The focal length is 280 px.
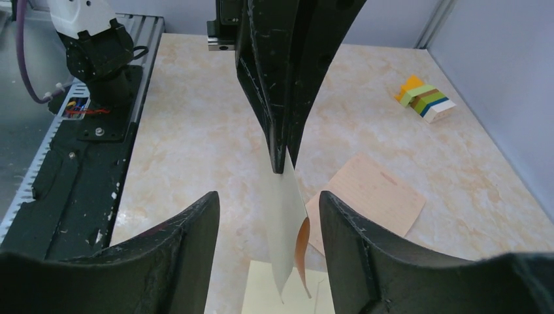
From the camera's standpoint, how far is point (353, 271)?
0.09 metres

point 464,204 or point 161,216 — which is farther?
point 464,204

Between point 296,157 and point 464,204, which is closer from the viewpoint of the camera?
point 296,157

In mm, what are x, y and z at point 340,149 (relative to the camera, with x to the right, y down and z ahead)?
(115, -17, 517)

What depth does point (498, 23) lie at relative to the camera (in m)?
0.61

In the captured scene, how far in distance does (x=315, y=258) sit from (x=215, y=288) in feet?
0.46

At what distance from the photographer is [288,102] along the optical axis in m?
0.16

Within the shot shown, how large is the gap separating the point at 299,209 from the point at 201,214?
0.06 meters

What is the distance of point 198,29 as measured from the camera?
0.73m

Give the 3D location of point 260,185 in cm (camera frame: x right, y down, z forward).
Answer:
(-2.7, 4.2, 44.9)

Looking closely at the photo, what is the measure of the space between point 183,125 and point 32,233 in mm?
259

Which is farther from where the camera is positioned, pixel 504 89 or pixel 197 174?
pixel 504 89

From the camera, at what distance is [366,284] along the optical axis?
0.08 metres

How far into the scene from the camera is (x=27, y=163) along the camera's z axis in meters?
0.41

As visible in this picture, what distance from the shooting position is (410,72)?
0.70m

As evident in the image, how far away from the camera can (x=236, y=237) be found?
395mm

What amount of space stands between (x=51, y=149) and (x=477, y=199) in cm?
70.5

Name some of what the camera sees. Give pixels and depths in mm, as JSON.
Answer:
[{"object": "pale sheet", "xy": [287, 216], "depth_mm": 173}]
